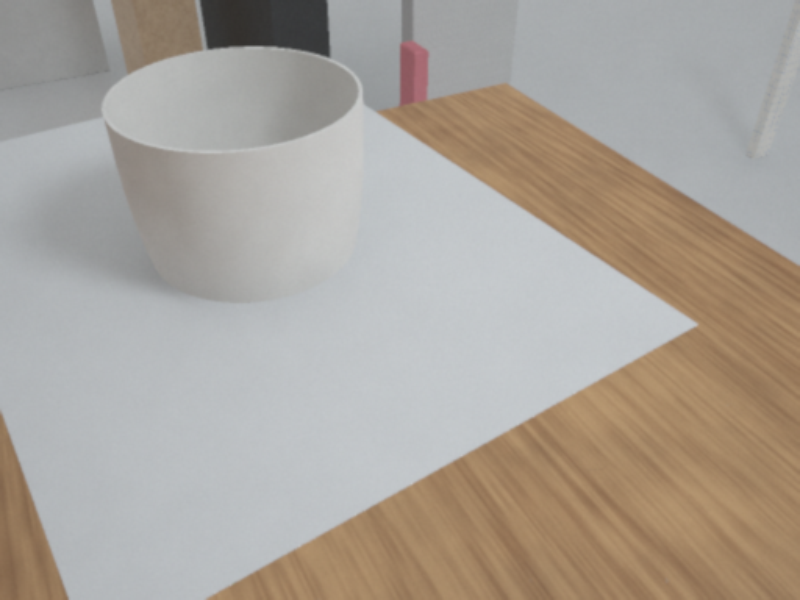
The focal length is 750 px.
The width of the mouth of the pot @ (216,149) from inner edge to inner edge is 0.176m.
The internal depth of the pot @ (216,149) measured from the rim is 0.120m.
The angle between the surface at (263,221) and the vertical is 2 degrees.
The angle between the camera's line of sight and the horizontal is 39 degrees.
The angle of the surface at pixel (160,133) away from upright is 2 degrees.
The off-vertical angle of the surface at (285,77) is 1 degree.
